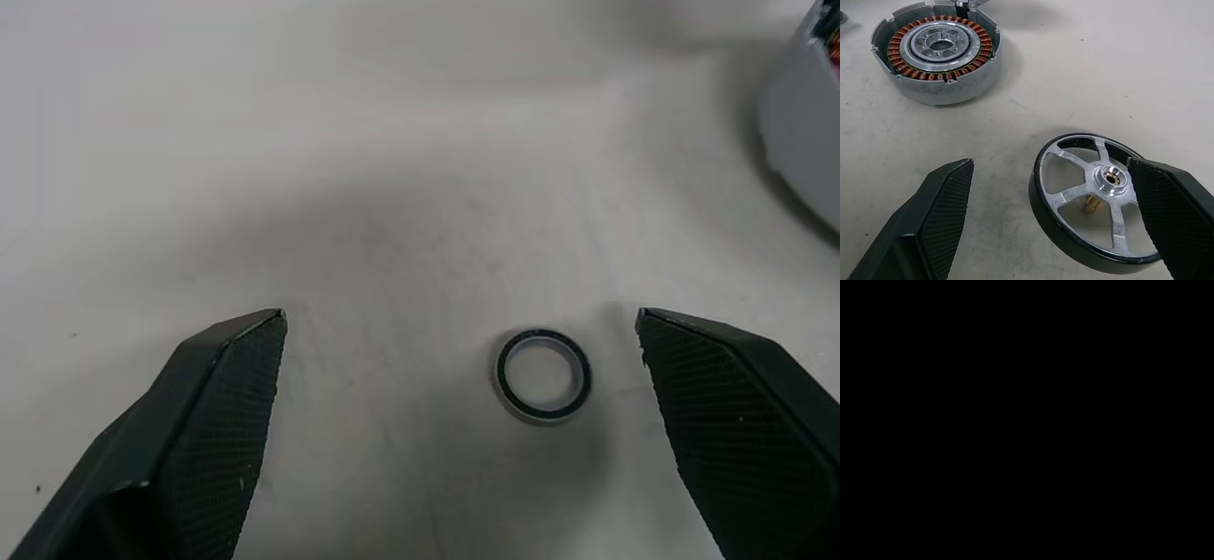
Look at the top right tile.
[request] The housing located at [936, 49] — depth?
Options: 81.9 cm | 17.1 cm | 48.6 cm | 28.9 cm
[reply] 17.1 cm
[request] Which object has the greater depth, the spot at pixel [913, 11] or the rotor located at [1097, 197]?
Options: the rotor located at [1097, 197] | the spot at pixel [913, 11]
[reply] the spot at pixel [913, 11]
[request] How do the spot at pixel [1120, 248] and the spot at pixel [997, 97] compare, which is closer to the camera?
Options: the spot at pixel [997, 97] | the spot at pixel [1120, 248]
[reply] the spot at pixel [1120, 248]
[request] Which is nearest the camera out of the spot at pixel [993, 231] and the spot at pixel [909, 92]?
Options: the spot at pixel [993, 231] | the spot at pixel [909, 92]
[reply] the spot at pixel [993, 231]
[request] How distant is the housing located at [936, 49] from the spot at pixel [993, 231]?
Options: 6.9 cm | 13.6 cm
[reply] 13.6 cm
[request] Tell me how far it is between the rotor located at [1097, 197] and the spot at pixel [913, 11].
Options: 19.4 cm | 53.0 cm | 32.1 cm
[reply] 19.4 cm
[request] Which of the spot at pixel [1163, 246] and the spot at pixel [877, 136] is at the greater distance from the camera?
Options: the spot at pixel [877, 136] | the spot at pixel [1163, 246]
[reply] the spot at pixel [877, 136]
